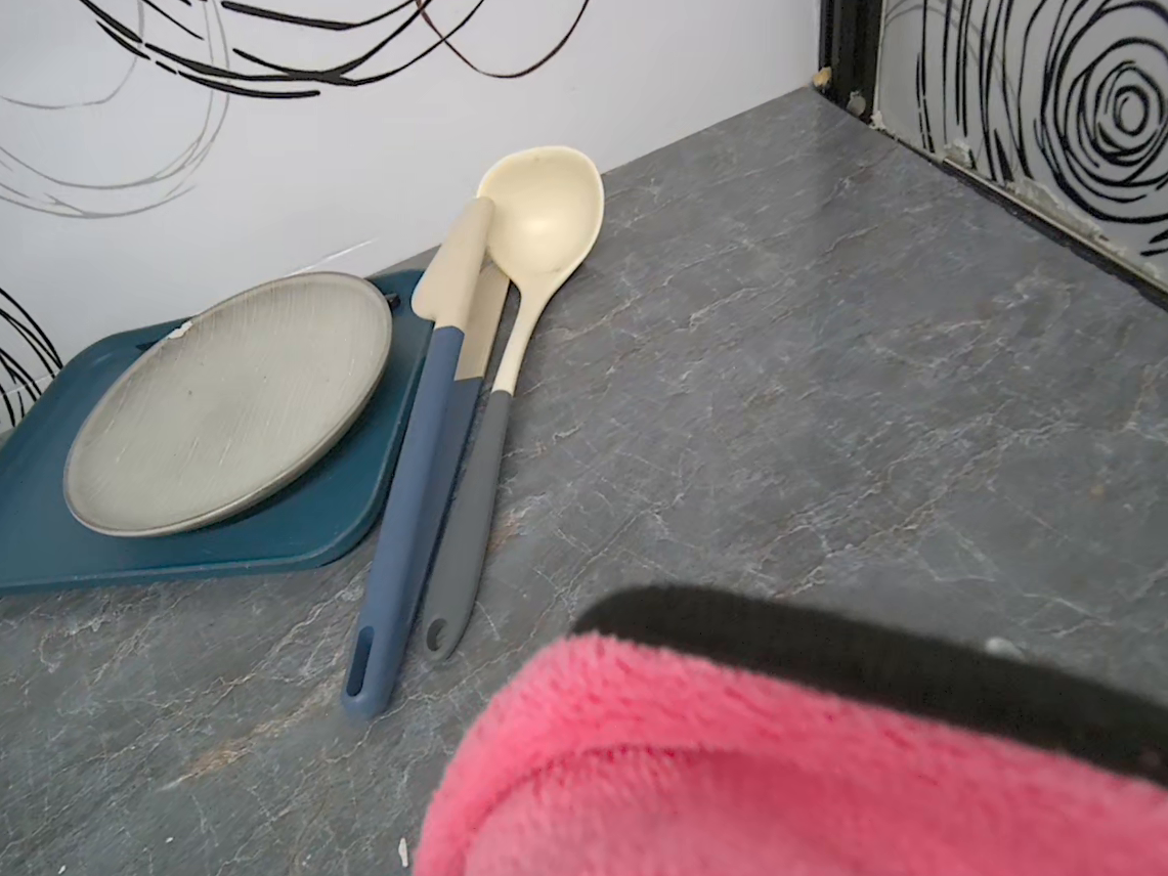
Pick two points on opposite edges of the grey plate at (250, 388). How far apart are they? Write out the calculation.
Real size ~ 20.1 cm
Edges: (73, 514), (386, 301)
Size in pixels = sqrt((386 - 73)**2 + (514 - 301)**2) = 379 px
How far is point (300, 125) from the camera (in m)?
0.459
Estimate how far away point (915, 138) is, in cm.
47.7
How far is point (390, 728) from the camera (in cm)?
26.0
